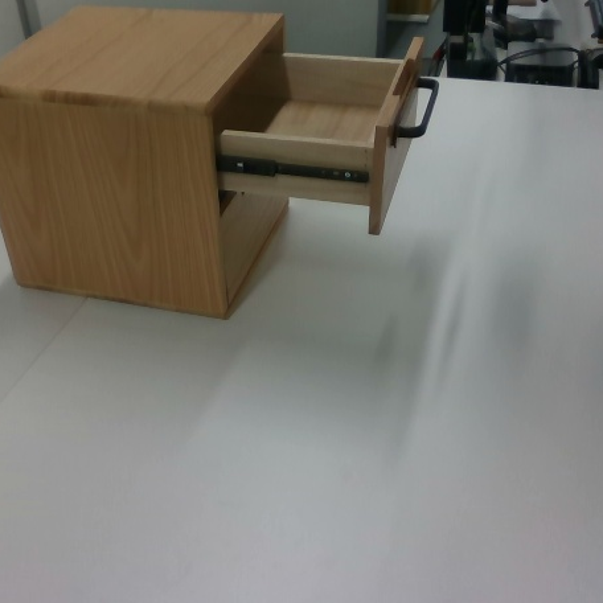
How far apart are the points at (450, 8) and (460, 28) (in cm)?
2.8
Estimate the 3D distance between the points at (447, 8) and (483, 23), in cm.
13.2
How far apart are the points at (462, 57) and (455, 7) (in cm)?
7.5
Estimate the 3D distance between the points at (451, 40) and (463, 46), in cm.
1.9
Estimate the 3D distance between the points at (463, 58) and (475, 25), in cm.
9.3
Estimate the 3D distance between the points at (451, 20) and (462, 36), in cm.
2.4
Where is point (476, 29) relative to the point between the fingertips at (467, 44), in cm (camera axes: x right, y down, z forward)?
2.0, -2.8, 2.6
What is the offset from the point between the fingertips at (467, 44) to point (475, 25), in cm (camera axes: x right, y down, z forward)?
1.8, -3.3, 2.4
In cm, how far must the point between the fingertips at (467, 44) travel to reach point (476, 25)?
4.4
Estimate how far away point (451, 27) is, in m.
1.01
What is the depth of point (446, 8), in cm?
99.8
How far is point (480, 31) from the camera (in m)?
1.11
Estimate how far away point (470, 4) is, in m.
1.03
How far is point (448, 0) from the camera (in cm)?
99.2
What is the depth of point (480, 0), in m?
1.09
